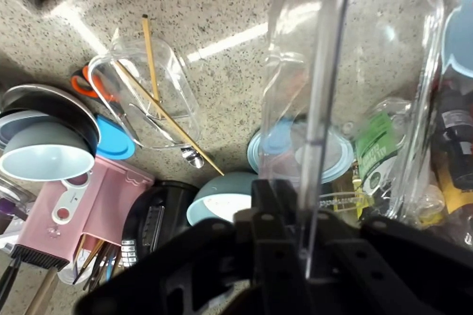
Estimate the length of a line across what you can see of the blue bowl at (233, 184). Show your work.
Actual size ≈ 17.2 cm
Opposite edges: (189, 223), (252, 173)
Apparent size = √((252 − 189)² + (223 − 173)²) = 80 px
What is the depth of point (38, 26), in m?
0.511
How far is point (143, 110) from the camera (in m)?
0.618
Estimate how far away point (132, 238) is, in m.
0.653
